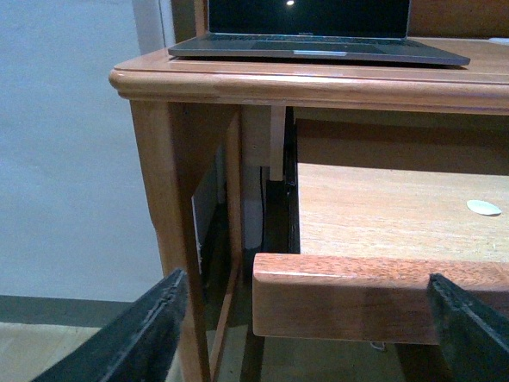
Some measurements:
- the small flat white disc at (482, 208) side relative to gripper (left/right): right
- depth to the small flat white disc at (482, 208): 272 mm
